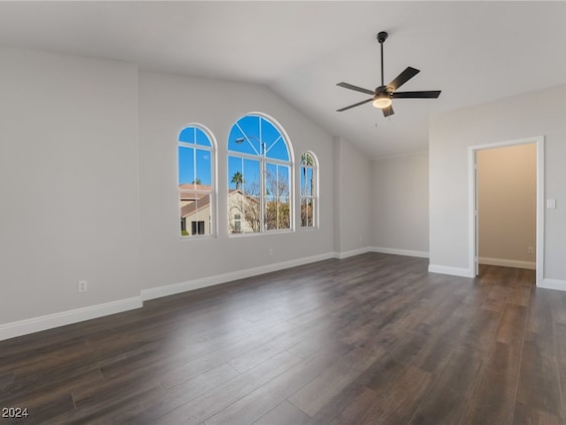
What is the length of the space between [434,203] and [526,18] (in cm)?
293

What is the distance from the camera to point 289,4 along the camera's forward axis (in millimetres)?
2751

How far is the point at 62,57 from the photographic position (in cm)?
309

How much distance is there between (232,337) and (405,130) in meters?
5.39

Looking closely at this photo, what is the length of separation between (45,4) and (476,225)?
20.4ft

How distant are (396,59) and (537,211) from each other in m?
3.18

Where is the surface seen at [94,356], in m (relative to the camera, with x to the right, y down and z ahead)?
(-1.64, 1.25, 2.38)

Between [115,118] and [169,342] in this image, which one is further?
[115,118]

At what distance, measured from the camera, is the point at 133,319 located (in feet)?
10.3

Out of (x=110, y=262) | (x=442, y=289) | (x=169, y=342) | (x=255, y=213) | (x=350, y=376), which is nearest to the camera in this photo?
(x=350, y=376)

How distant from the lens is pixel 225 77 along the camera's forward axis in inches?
176

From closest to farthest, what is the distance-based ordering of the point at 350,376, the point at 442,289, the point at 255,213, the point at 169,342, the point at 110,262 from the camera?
the point at 350,376, the point at 169,342, the point at 110,262, the point at 442,289, the point at 255,213

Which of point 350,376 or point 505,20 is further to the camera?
point 505,20

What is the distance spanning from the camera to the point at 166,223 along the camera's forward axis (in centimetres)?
400

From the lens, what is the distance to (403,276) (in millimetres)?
4805

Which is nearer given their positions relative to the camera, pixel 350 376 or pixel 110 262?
pixel 350 376

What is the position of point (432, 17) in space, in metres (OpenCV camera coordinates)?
(1.70, -2.20, 2.98)

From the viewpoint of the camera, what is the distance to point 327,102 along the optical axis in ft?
17.2

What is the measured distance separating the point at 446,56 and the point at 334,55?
4.97 ft

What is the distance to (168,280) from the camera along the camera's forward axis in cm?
400

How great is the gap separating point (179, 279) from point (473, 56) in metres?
5.15

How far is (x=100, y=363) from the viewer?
7.44 ft

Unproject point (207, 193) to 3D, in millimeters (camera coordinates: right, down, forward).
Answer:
(-1242, -323, 4498)
